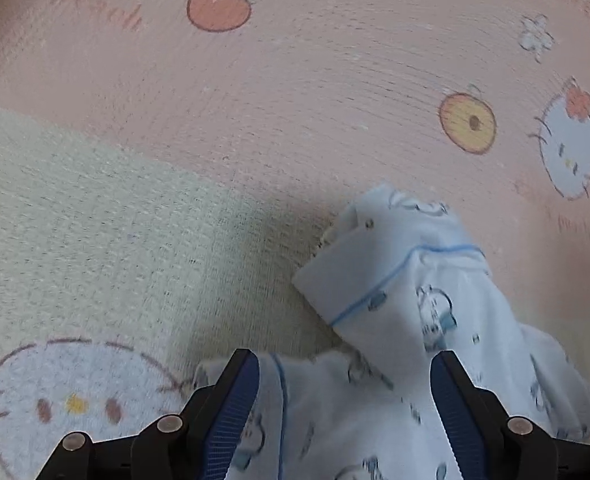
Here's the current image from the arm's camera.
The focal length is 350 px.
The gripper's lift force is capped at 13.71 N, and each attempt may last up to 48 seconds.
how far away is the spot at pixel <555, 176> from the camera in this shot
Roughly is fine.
approximately 336 millimetres
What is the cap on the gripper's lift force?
The lift force is capped at 13.71 N.
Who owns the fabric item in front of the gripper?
The photo can't show who owns it.
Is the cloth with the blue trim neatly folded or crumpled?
It is crumpled.
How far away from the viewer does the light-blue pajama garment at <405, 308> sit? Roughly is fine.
approximately 173 millimetres
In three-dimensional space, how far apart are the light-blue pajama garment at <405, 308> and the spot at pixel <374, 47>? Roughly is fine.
approximately 240 millimetres
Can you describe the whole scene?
A pale, printed piece of fabric with blue trim lies on a soft-looking surface decorated with cartoon designs in pink and cream. Dark gripper fingers reach in from the bottom edge of the view.
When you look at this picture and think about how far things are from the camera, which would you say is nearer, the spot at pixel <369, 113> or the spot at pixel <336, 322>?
the spot at pixel <336, 322>
